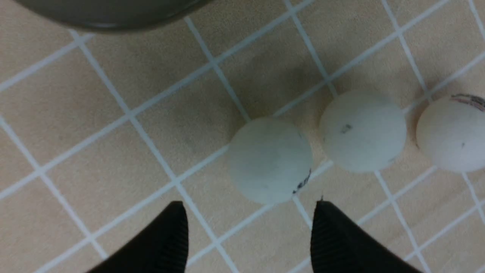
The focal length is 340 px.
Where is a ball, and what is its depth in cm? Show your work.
Pixel: (270, 150)
Opposite edges: (270, 118), (270, 203)
Size in pixels = 203 - 118 = 85 px
True size ~ 3.8 cm
Distance = focal length * true size / size in pixels = 340 * 3.8 / 85 = 15.2 cm
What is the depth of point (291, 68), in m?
0.179
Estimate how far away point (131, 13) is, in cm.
7.9
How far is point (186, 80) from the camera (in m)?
0.169
